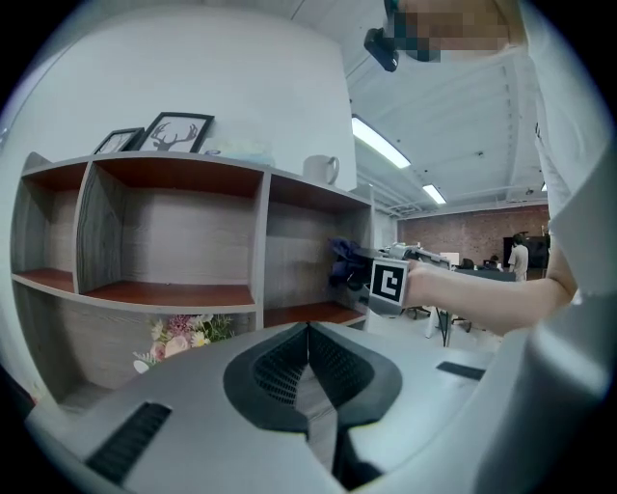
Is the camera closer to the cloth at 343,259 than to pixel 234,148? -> no
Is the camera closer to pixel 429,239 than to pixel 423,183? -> no
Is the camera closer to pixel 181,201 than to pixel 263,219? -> no
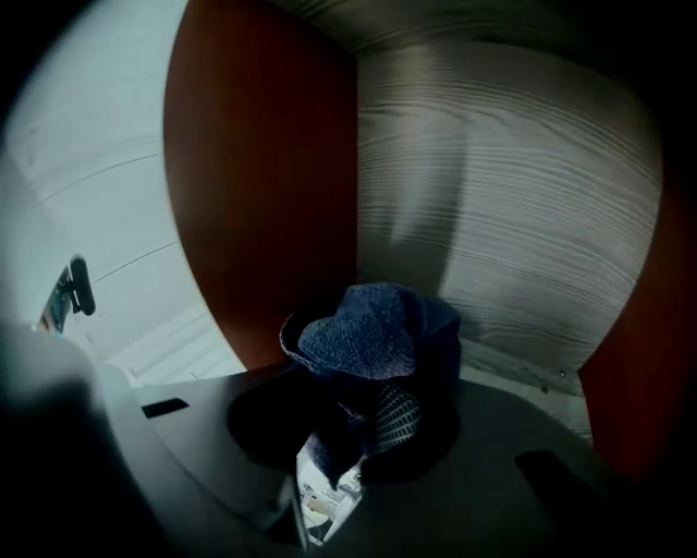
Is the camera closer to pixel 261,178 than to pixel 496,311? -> yes
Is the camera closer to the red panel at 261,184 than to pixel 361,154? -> yes
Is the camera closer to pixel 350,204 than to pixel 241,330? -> no
